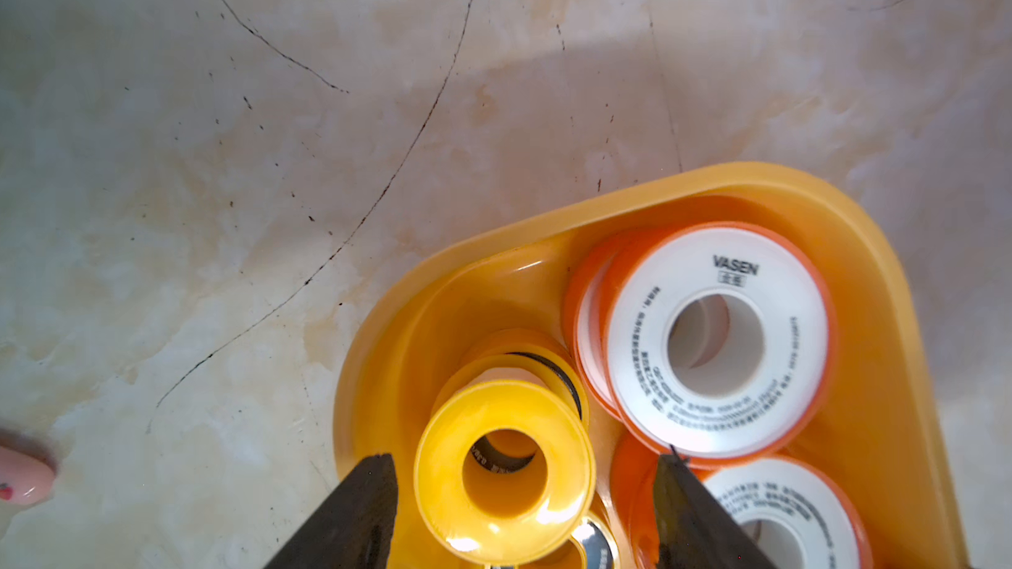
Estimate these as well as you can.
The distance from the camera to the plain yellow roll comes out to five inches.
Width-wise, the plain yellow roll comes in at two inches.
